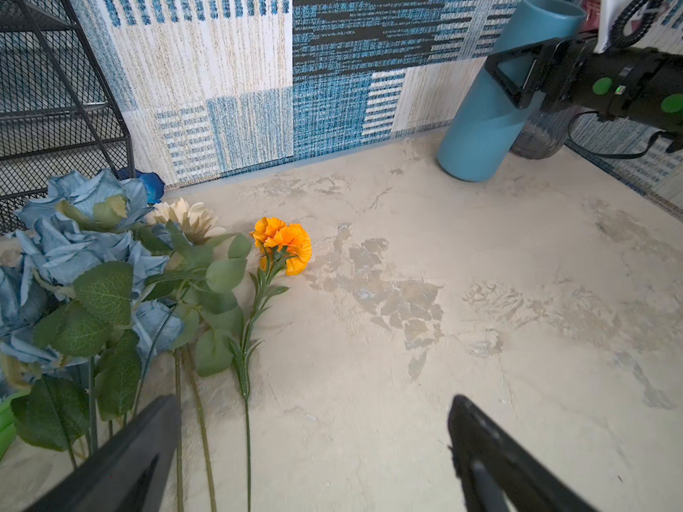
Relative to the hand, does the green flower stem @ (188, 363) fall on the left or right? left
In the approach direction, what's the distance between the fingertips and the green flower stem @ (188, 363), in mm? Number only. 149
